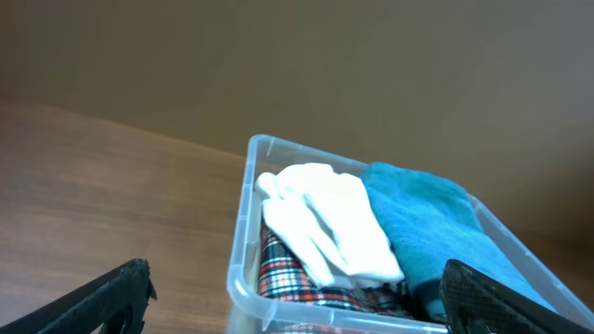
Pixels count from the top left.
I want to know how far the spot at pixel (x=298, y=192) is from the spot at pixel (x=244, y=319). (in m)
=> That's roughly 0.150 m.
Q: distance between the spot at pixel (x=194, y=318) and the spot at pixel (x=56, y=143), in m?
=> 0.374 m
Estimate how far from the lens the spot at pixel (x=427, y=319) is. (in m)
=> It's roughly 0.294 m from the lens.
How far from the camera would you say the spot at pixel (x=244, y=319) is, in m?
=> 0.217 m.
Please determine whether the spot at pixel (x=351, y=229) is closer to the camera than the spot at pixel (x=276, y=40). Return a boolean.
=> true
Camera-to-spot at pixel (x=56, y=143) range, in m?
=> Around 0.472 m.
